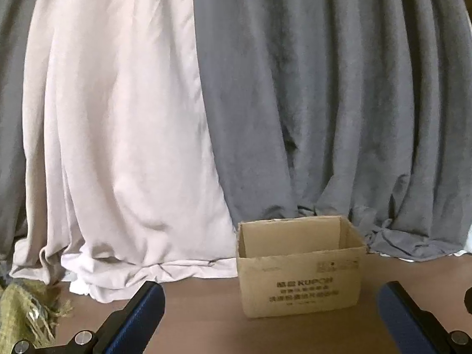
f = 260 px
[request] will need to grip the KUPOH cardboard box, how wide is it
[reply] ~218 millimeters
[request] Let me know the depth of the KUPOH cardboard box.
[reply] ~435 millimeters
